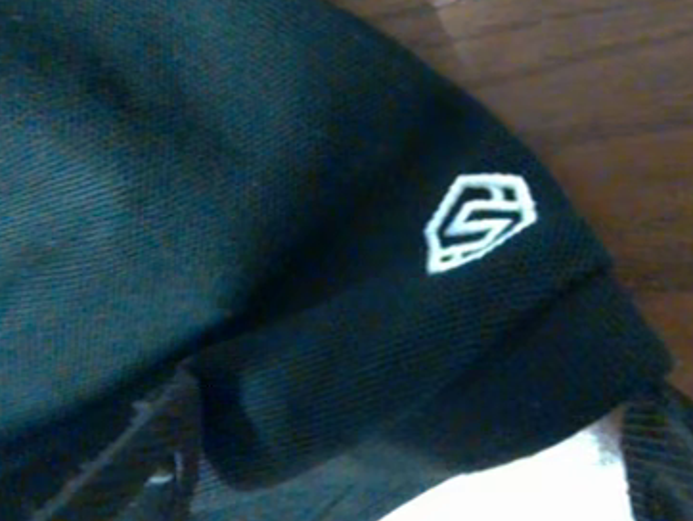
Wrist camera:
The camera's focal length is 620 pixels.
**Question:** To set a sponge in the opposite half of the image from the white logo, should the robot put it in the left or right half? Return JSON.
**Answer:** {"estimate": "left"}

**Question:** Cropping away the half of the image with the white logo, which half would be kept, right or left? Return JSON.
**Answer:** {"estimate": "left"}

